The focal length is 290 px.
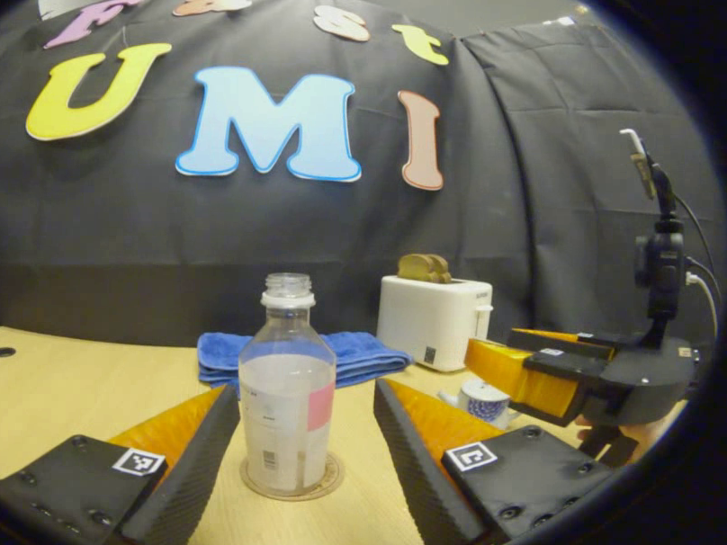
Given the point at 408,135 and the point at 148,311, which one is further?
the point at 408,135

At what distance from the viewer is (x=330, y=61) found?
0.53 metres

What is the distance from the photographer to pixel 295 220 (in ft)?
1.66

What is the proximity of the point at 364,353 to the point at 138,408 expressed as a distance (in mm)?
333

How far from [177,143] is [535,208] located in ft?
2.95

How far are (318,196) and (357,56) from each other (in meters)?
0.49

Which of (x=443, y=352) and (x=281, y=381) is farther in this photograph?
(x=443, y=352)

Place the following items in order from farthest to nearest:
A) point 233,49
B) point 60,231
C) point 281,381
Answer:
1. point 233,49
2. point 60,231
3. point 281,381

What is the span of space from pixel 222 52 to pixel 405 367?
33.29 inches

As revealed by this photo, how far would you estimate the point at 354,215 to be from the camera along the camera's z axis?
55.5 cm

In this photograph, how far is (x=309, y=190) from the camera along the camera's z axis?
51.4 centimetres

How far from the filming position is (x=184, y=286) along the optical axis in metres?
0.43

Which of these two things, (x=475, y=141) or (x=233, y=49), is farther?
(x=475, y=141)

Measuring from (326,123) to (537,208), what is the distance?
62.7 centimetres

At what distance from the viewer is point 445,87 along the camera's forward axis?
2.234ft

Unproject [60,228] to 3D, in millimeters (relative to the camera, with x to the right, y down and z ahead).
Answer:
(-555, -92, 304)

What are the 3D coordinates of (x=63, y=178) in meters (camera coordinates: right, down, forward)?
(-0.566, -0.214, 0.294)

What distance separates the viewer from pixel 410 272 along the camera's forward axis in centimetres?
52.0

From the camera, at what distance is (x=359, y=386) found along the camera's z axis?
39.3cm

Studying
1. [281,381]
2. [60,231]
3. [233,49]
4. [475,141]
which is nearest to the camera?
[281,381]

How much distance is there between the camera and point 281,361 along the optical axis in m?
0.16

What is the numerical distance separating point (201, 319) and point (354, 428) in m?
0.34

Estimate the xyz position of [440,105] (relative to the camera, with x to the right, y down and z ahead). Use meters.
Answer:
(0.248, -0.515, 0.661)
